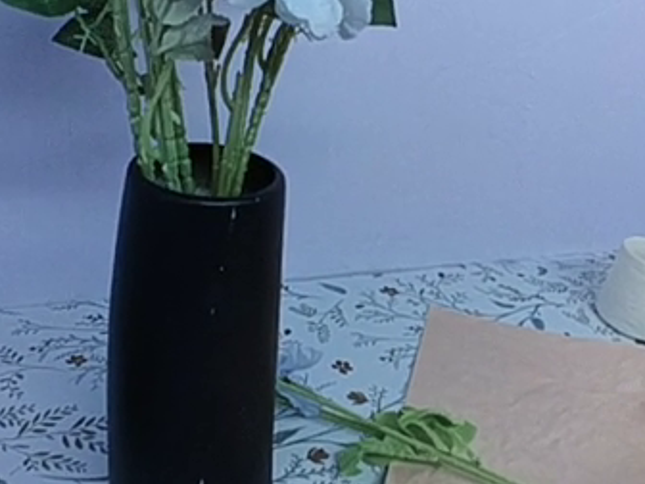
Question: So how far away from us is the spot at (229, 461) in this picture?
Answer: Somewhere near 31.0 centimetres.

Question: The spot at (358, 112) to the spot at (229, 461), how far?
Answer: About 36.9 centimetres.

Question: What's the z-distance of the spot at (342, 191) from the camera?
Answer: Close to 62.3 centimetres.

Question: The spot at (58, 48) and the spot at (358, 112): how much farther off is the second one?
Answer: My estimate is 13.3 centimetres.

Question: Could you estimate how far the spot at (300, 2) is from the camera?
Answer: It's about 21.2 centimetres away.

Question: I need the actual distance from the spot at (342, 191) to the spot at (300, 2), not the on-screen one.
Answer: The distance is about 41.4 centimetres.

